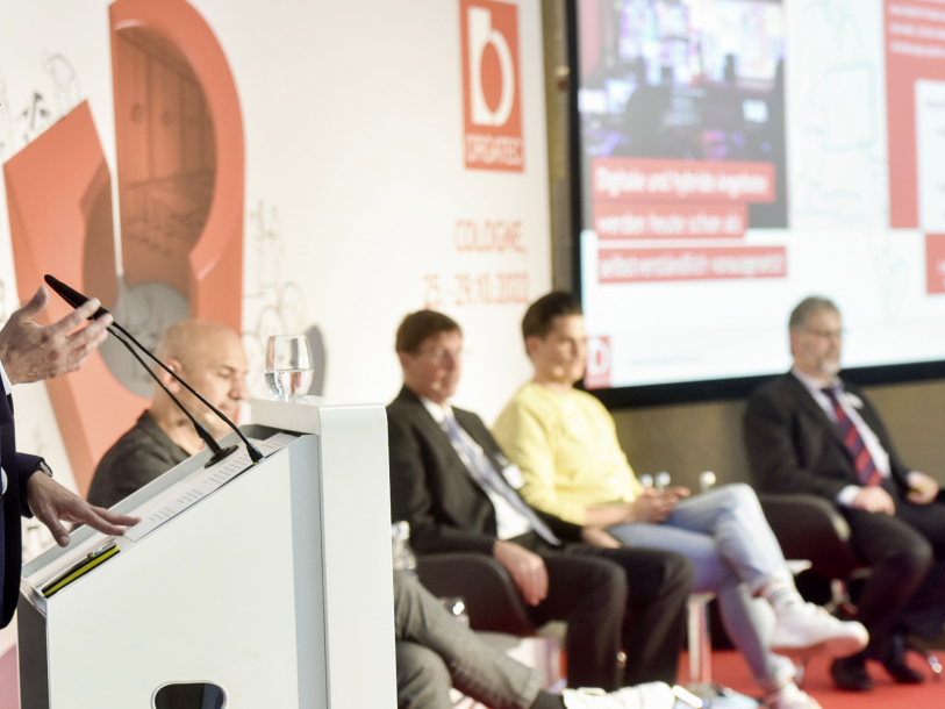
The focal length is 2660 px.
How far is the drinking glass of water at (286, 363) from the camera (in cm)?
486.5
